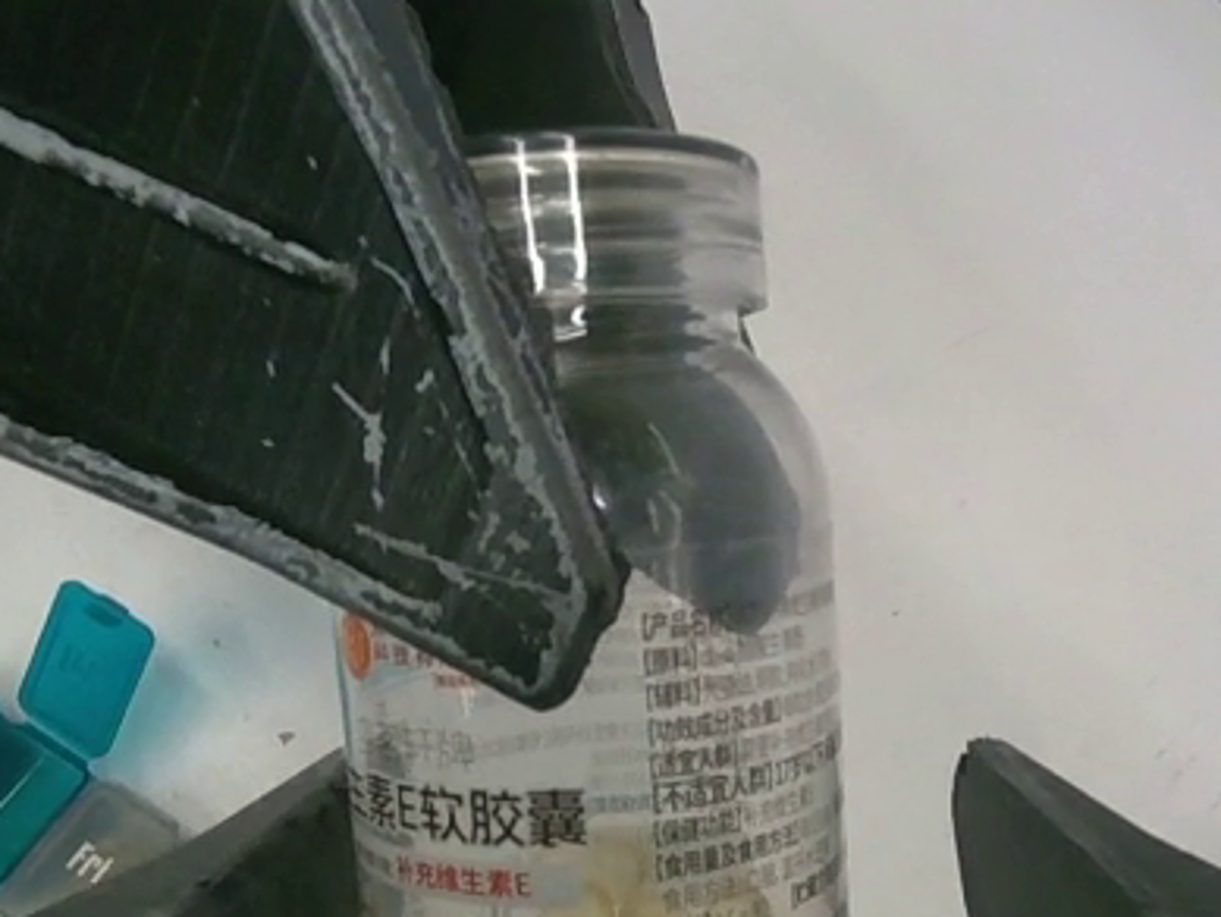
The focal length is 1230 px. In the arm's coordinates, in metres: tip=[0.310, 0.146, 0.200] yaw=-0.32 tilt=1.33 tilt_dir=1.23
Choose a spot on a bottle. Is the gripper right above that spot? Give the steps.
Bottle: pixel (601, 877)
Spot straight below the gripper: (680, 766)
Offset right in the image ≈ -0.010 m
Offset up in the image ≈ -0.023 m
Image right, in the arm's axes = (cos(yaw), sin(yaw)) = (cos(-0.32), sin(-0.32)) = (0.949, -0.315)
Image up, in the arm's axes = (-sin(yaw), cos(yaw)) = (0.315, 0.949)
Move = offset right · image right + offset up · image up = -0.010 · (0.949, -0.315) + (-0.023) · (0.315, 0.949) = (-0.017, -0.019) m
New position = tip + move = (0.310, 0.146) + (-0.017, -0.019) = (0.293, 0.127) m
Distance to move = √((-0.017)² + (-0.019)²) = 0.025 m
Lined up (within 0.02 m)? 0.025 ≥ 0.02, so no
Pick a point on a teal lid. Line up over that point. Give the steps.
Teal lid: pixel (92, 657)
Spot straight below the gripper: (680, 766)
Offset right in the image ≈ -0.131 m
Offset up in the image ≈ 0.072 m
Image right, in the arm's axes = (cos(yaw), sin(yaw)) = (cos(-0.32), sin(-0.32)) = (0.949, -0.315)
Image up, in the arm's axes = (-sin(yaw), cos(yaw)) = (0.315, 0.949)
Move = offset right · image right + offset up · image up = -0.131 · (0.949, -0.315) + 0.072 · (0.315, 0.949) = (-0.102, 0.110) m
New position = tip + move = (0.310, 0.146) + (-0.102, 0.110) = (0.208, 0.256) m
Distance to move = √((-0.102)² + 0.110²) = 0.150 m
Lined up before moving (within 0.02 m)? 0.150 ≥ 0.02, so no
